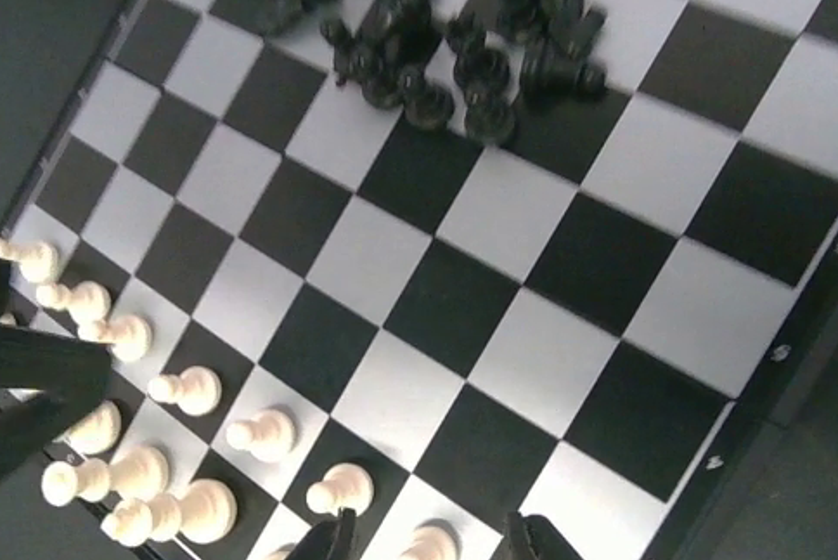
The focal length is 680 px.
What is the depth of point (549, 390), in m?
0.189
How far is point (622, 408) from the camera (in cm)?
18.2
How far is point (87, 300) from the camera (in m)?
0.238
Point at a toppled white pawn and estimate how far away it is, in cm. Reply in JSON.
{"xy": [269, 436], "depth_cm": 20.6}
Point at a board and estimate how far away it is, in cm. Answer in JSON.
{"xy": [546, 325], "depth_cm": 19.2}
